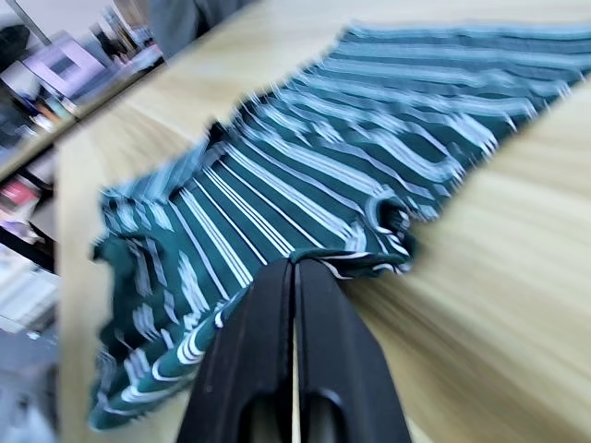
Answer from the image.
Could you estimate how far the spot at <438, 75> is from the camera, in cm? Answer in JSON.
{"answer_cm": 25.0}
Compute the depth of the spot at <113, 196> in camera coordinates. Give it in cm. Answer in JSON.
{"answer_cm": 36.7}
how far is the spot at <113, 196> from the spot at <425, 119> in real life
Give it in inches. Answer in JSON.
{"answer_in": 14.6}
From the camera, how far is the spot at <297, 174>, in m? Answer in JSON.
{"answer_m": 0.242}
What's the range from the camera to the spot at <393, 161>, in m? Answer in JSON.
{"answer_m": 0.198}
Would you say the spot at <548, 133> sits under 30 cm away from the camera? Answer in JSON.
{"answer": true}
